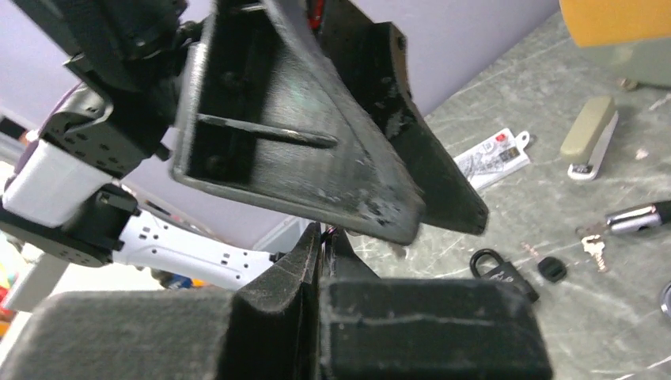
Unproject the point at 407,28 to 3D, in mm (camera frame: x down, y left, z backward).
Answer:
(-281, -117, -603)

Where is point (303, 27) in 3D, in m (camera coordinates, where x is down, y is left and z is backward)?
(-0.052, 0.012, -0.112)

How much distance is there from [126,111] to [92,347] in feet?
0.71

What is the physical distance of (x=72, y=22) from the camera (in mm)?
160

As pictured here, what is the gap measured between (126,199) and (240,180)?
0.39 metres

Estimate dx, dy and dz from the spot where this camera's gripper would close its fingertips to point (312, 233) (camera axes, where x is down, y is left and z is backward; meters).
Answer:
(-0.002, 0.005, 0.019)

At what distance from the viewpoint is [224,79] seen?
0.385 ft

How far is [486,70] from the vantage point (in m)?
0.64

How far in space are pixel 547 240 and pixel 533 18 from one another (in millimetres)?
442

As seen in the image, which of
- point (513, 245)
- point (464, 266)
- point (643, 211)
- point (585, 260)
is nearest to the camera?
point (643, 211)

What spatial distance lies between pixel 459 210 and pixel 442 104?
576mm

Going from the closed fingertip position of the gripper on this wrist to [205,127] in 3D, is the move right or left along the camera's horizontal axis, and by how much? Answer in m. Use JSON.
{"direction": "left", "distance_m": 0.040}

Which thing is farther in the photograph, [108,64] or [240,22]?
[108,64]

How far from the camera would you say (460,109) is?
0.64m

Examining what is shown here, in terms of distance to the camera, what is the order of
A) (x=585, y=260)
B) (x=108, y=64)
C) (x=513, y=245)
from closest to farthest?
(x=108, y=64)
(x=585, y=260)
(x=513, y=245)

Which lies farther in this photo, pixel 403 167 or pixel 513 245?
pixel 513 245

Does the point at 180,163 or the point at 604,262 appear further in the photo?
the point at 604,262

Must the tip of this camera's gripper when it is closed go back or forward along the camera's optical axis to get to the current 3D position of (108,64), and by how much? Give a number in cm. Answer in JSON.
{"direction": "forward", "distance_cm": 2.9}

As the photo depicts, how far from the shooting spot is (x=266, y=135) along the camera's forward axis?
11.6cm

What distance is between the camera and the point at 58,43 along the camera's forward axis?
18.4 centimetres

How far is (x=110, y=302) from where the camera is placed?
33 mm

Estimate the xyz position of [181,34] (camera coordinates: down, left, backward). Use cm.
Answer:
(-8.4, 8.7, -18.6)

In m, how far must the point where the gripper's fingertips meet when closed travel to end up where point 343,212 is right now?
0.05

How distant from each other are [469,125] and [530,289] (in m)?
0.31

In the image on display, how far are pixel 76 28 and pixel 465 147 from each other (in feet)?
1.75

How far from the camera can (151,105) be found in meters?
0.21

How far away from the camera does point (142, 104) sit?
0.21 meters
